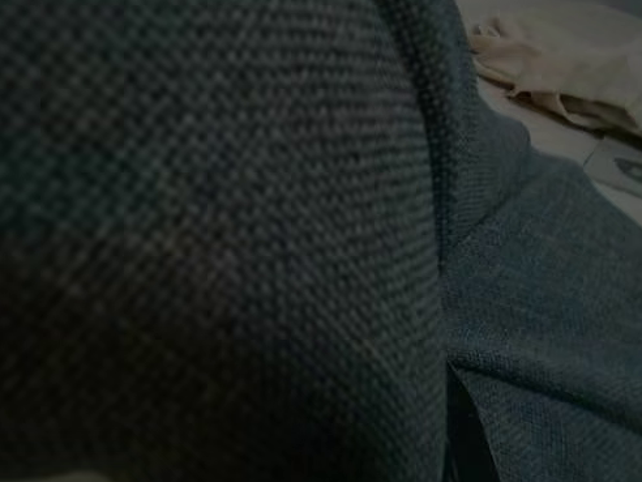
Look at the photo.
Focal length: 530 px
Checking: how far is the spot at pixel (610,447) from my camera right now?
about 10.1 centimeters
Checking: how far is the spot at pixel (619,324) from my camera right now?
about 11.3 centimeters
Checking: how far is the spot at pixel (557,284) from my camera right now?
about 11.2 centimeters
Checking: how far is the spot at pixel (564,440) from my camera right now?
about 9.8 centimeters
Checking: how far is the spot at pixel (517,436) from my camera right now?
about 9.4 centimeters
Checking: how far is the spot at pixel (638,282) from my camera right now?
about 12.2 centimeters
